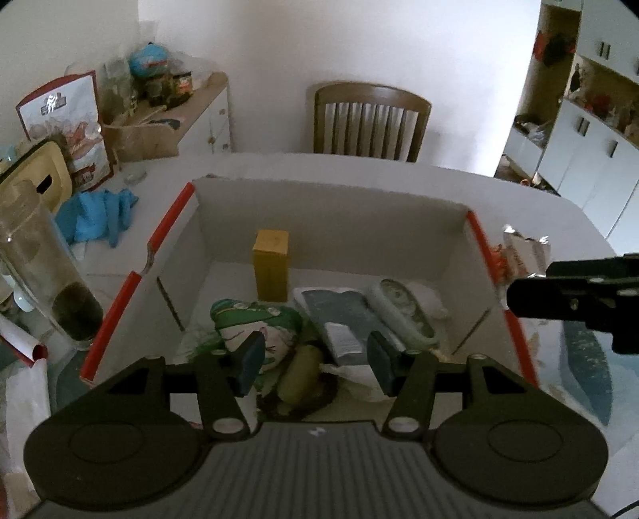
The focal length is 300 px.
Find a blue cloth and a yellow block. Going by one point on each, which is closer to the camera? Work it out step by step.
Blue cloth: pixel (92, 215), depth ≈ 33.3 cm
Yellow block: pixel (269, 249), depth ≈ 25.1 cm
Compare the depths: 25.1 < 33.3
Closer to the camera: yellow block
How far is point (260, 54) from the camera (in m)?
0.873
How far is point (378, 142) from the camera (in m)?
1.107
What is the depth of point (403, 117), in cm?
102.2
